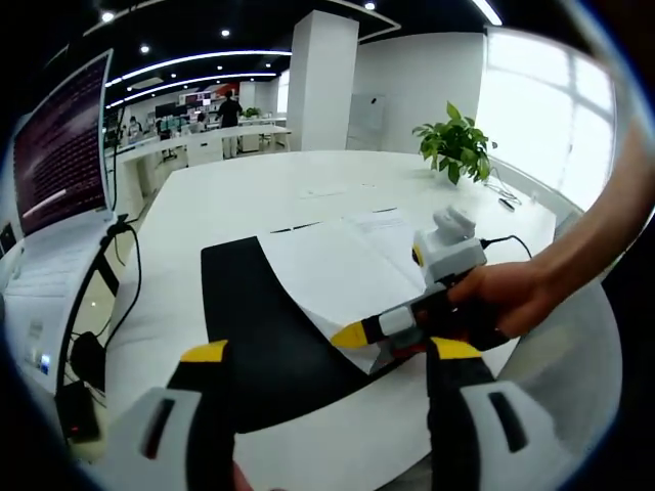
The page at [328, 266] lies at roughly 346 millimetres from the camera.
The depth of the spot at [294, 75] is 2332 millimetres.
The Euclidean distance from the potted plant at [457, 143] to the spot at [384, 126] measures 2578 millimetres.
In this image, the depth of the potted plant at [457, 143] is roughly 747 millimetres.
